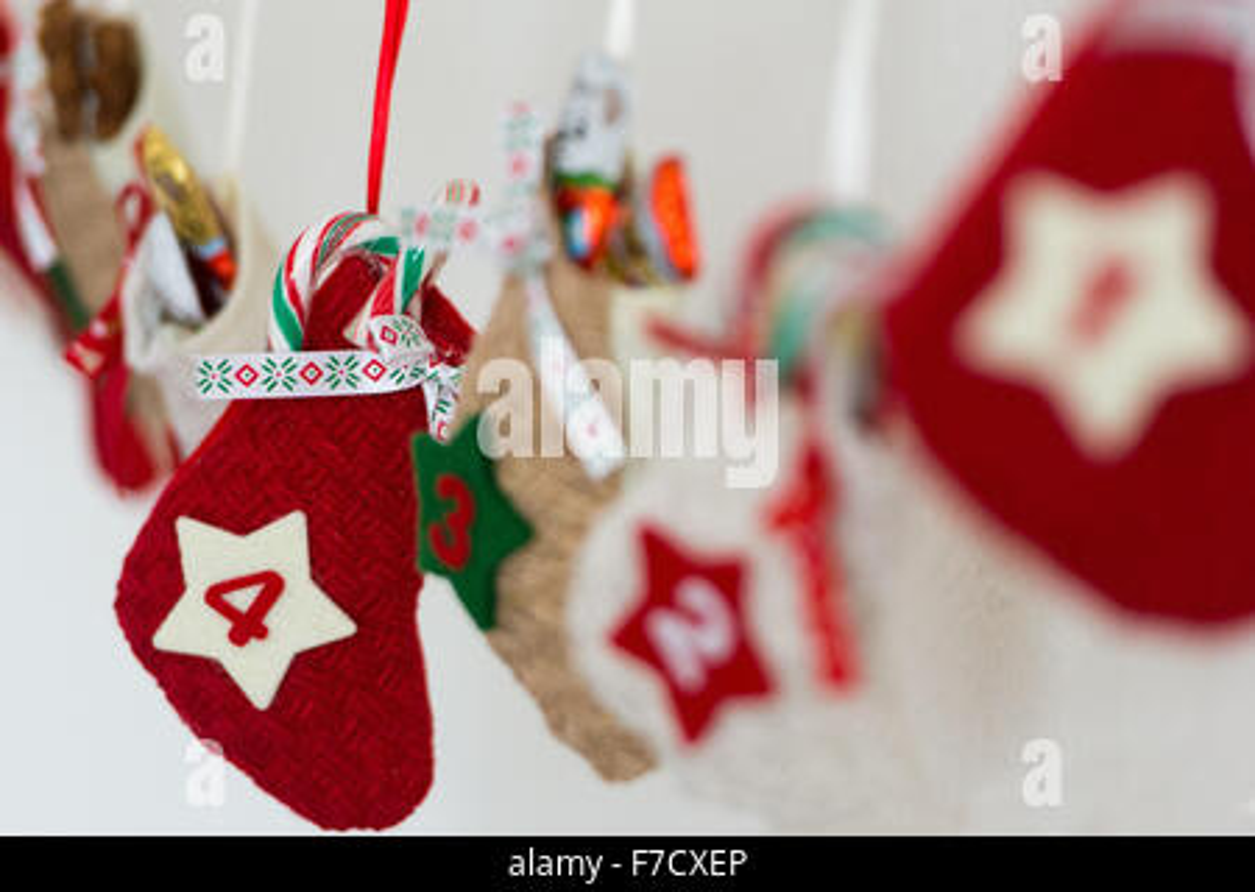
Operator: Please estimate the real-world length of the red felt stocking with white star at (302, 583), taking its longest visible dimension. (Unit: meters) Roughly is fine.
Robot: approximately 0.16 m
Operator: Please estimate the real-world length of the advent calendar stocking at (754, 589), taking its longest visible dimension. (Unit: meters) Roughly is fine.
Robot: approximately 0.12 m
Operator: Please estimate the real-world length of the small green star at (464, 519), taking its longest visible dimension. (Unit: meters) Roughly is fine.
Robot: approximately 0.05 m
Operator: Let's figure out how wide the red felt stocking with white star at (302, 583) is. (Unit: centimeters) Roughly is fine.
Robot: approximately 8 cm
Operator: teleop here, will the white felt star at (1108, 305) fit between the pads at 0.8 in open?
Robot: nope
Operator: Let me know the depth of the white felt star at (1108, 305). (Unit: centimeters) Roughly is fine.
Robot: approximately 41 cm
